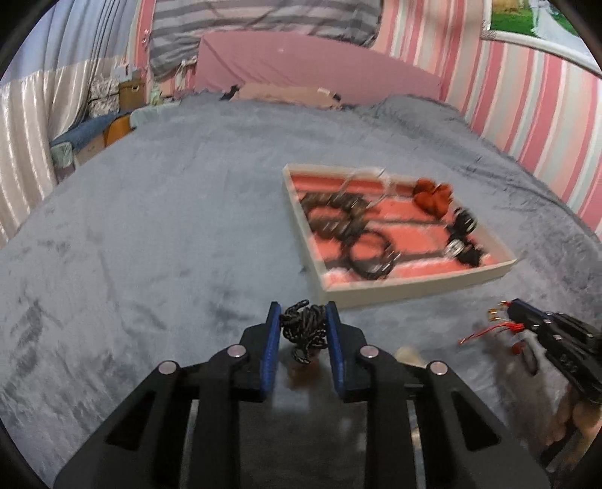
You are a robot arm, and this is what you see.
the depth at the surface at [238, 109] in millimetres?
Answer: 854
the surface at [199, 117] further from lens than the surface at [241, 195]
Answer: Yes.
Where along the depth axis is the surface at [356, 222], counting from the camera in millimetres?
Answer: 282
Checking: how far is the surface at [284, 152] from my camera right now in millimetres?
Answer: 485
